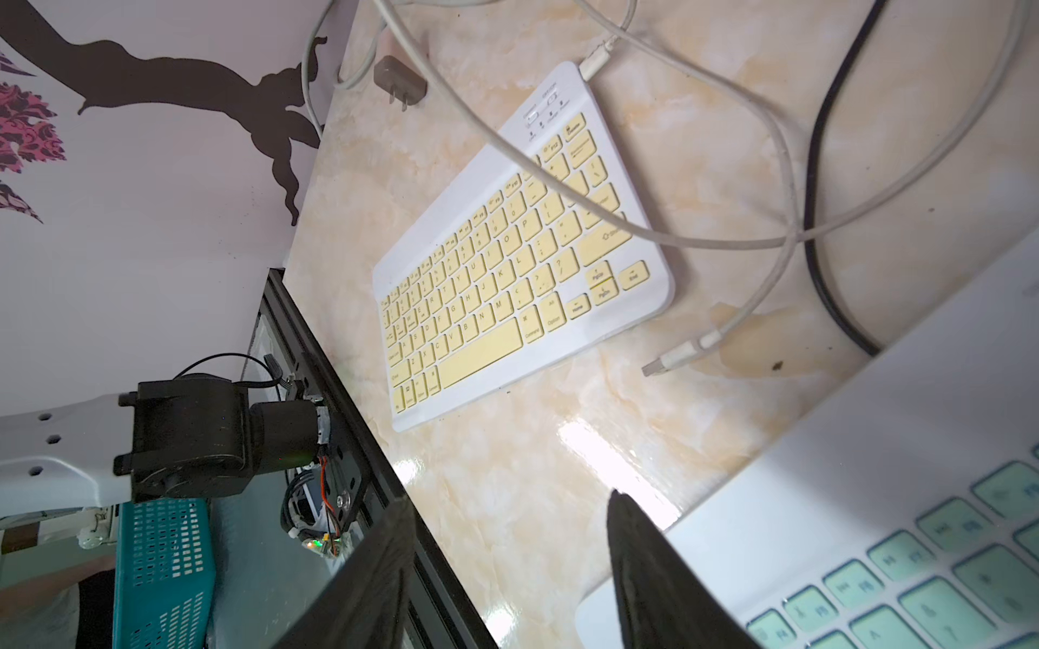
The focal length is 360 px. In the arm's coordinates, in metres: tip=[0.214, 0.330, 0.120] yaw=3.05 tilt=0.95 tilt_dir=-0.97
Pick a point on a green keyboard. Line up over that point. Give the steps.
Green keyboard: pixel (843, 505)
Spot straight below the gripper: (656, 465)
Offset right in the picture ≈ 0.066 m
Offset up in the picture ≈ -0.004 m
Picture right, in the arm's axes = (cos(yaw), sin(yaw)) = (cos(3.05), sin(3.05)) = (-0.996, 0.091)
Picture up, in the arm's axes = (-sin(yaw), cos(yaw)) = (-0.091, -0.996)
Move = offset right × picture right + offset up × picture up = 0.066 × (-0.996, 0.091) + (-0.004) × (-0.091, -0.996) = (-0.065, 0.010) m
Goal = tip + move = (0.214, 0.330) + (-0.065, 0.010) = (0.149, 0.340) m
Distance to move = √((-0.065)² + 0.010²) = 0.066 m
Lined up before moving (within 0.02 m)? 0.066 ≥ 0.02, so no
